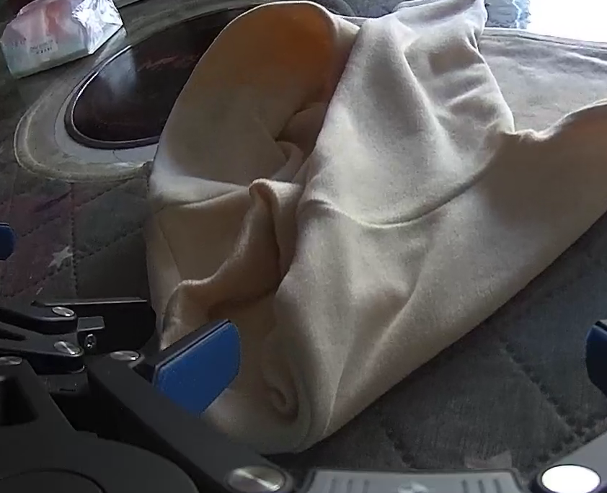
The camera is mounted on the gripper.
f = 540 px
Q: Give the depth of the spot at pixel 523,187 relative to the camera.
A: 21.0 cm
Q: Can you measure the spot at pixel 277,227 to the spot at pixel 157,235?
A: 6.2 cm
Q: What's the distance from my viewpoint to the spot at pixel 98,86?
A: 46.3 cm
Q: Is it more than 30 cm from the camera to the spot at pixel 277,227? (Y/N)
A: N
